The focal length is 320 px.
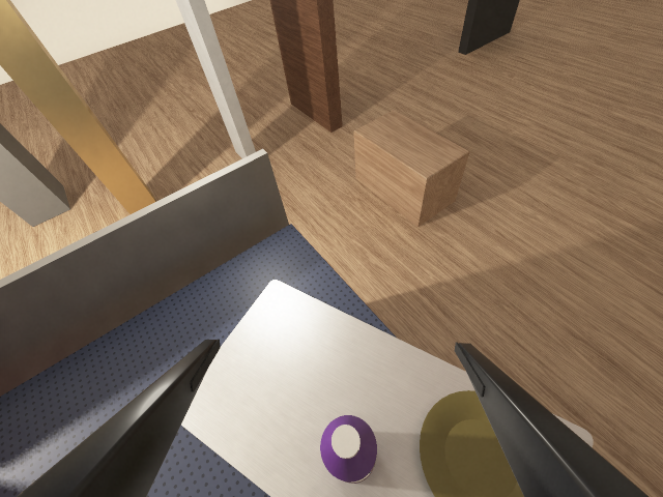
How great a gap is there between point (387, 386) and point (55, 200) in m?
2.18

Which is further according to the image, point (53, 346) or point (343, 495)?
point (53, 346)

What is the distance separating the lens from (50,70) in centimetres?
123.6

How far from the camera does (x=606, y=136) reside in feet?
6.11

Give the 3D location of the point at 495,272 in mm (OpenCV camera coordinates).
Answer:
(714, 106, 1400)

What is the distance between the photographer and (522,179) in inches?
67.65

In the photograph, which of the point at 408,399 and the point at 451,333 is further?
the point at 451,333

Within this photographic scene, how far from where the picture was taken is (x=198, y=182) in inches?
25.04

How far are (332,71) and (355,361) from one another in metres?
1.77

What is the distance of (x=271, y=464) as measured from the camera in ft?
1.61

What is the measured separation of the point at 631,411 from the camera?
105.0 cm

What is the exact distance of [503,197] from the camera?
1656 millimetres

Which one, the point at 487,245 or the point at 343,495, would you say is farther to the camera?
the point at 487,245

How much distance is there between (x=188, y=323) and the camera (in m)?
0.65

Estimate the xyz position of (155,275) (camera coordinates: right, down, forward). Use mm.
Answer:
(-380, 59, 697)

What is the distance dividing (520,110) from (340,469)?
2408 millimetres

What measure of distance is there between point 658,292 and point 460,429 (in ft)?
4.46
